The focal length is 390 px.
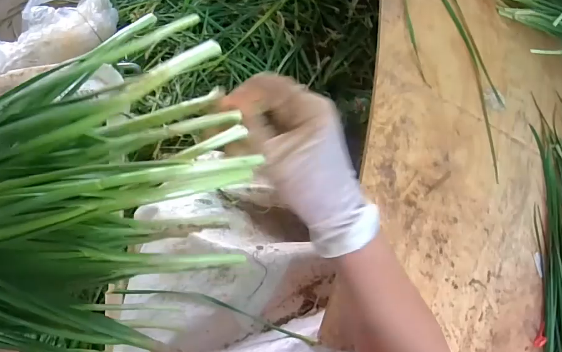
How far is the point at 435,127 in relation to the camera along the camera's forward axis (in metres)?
0.446

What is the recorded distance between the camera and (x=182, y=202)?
16.86 inches

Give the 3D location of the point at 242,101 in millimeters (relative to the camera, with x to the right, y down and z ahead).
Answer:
(-22, -44, 226)

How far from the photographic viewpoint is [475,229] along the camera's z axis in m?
0.419

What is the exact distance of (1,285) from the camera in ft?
0.494

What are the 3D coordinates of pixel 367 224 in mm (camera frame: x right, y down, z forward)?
(58, 30, 250)

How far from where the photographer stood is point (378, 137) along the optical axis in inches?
16.76

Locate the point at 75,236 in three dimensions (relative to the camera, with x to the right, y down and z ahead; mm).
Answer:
(-111, 32, 187)

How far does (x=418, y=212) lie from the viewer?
41.2 centimetres

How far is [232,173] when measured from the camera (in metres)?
0.199

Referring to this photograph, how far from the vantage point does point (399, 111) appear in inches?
17.31

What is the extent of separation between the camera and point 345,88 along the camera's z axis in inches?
29.32
